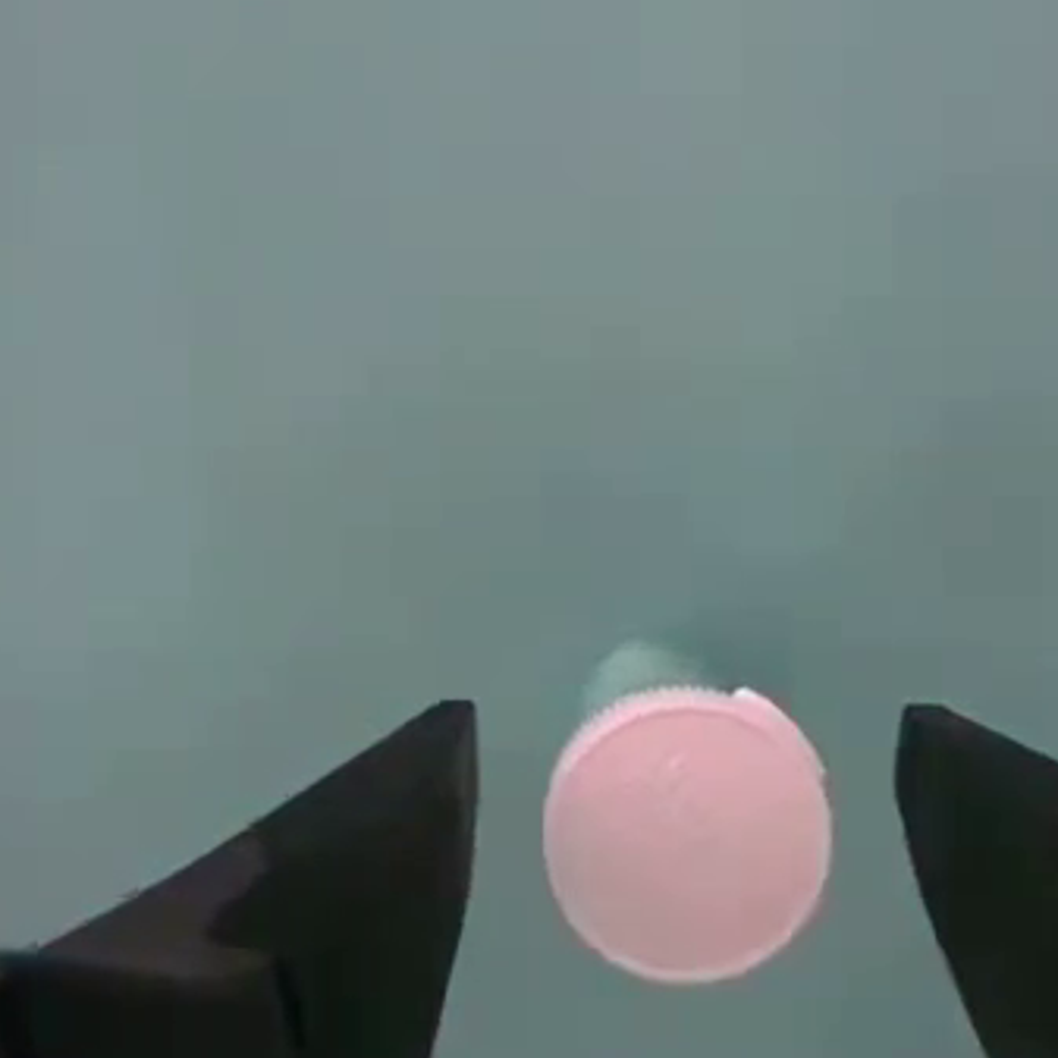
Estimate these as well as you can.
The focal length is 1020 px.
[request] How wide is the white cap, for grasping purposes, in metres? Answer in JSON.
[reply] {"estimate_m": 0.031}
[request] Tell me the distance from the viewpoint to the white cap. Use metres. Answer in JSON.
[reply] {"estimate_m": 0.106}
